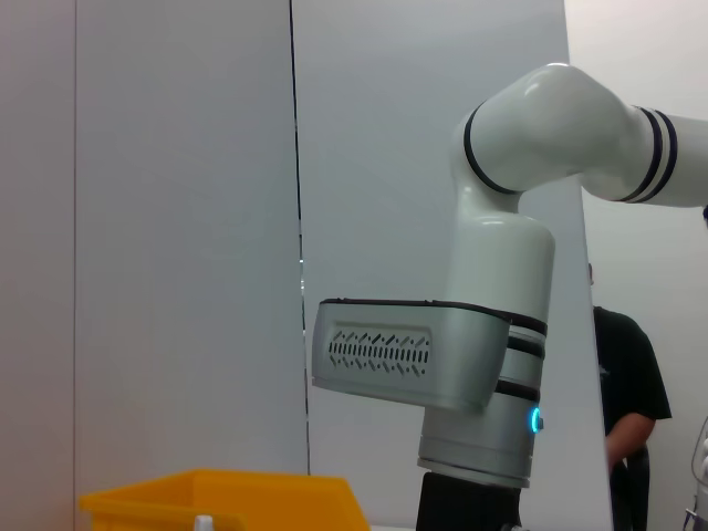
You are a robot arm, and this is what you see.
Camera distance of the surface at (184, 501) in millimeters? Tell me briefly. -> The range from the camera to the surface at (184, 501) is 664 millimetres.
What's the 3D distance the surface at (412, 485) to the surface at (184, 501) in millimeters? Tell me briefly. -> A string stretched from the surface at (412, 485) to the surface at (184, 501) would measure 355 millimetres.
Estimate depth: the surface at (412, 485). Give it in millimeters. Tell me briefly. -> From where the picture was taken, the surface at (412, 485) is about 912 millimetres away.
